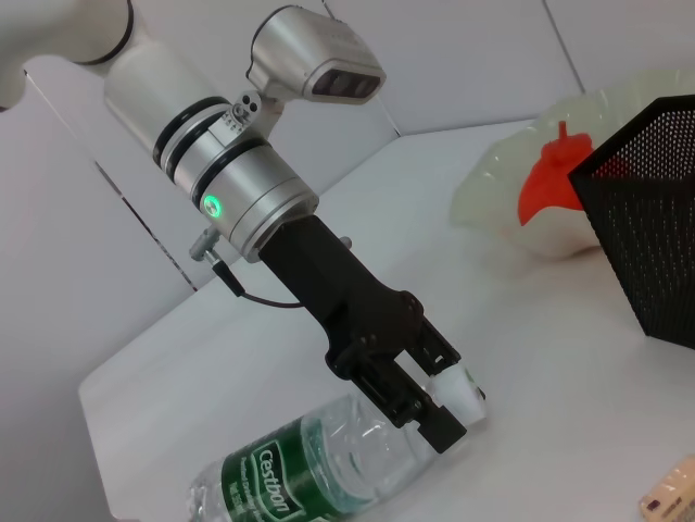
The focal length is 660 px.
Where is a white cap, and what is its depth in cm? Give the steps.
Location: (462, 395)
Opposite edges: (442, 373), (476, 422)
Apparent span = √((476 - 442)² + (422 - 373)²) = 60 px
Physical span ≈ 3.1 cm
Distance = focal length × physical span / apparent span = 660 × 3.1 / 60 = 34.1 cm
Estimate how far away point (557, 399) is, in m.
0.369
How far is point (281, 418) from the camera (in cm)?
51.4
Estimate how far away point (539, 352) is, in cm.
41.2
